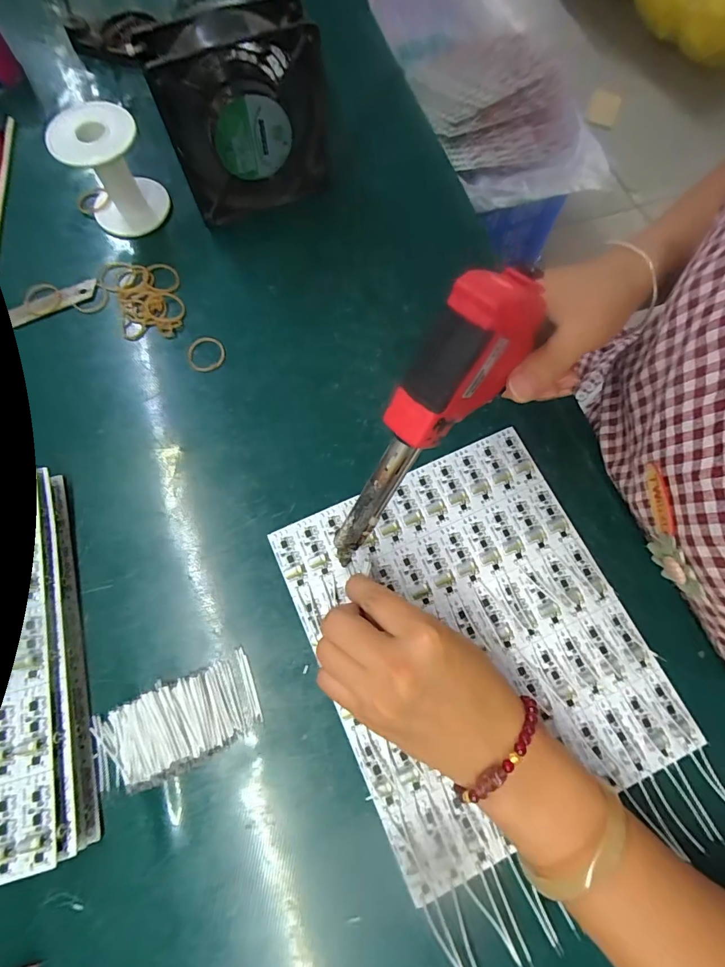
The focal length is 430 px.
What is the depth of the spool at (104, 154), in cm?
35.8
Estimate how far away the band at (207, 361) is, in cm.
34.9
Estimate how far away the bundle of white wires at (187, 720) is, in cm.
26.7
